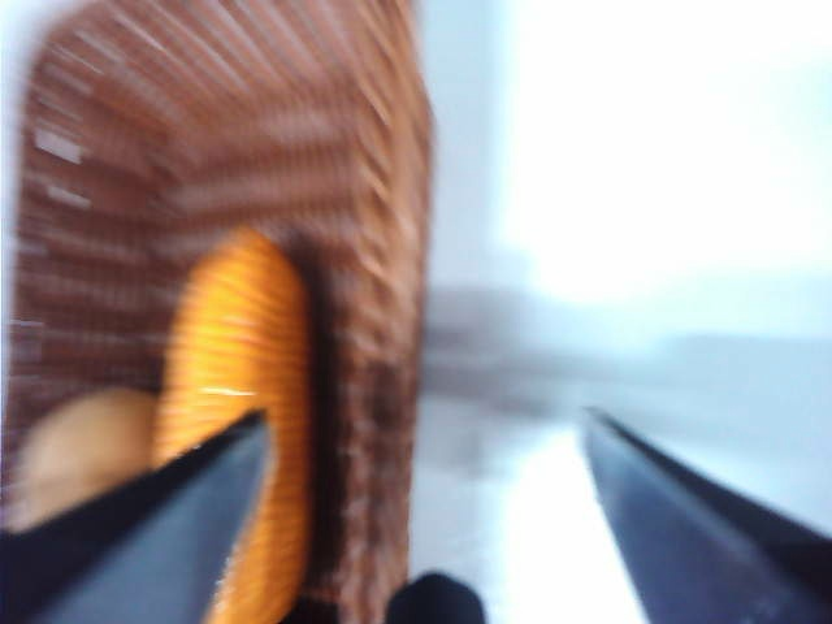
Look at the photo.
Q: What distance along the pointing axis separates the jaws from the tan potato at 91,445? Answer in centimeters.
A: Something like 6.5 centimeters.
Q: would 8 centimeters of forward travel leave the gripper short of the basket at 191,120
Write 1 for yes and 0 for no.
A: 1
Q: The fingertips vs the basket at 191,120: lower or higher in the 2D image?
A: The fingertips are lower in the 2D image.
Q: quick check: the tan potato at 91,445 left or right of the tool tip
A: Left, that's it.
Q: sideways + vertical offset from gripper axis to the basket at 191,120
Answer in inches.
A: Aligning the claw with the basket at 191,120 in the gripper's own frame takes 4.2 inches to the left and 2.2 inches up.
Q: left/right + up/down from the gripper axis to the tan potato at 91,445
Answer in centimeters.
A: Go 11.4 centimeters to the left and 4.3 centimeters down.
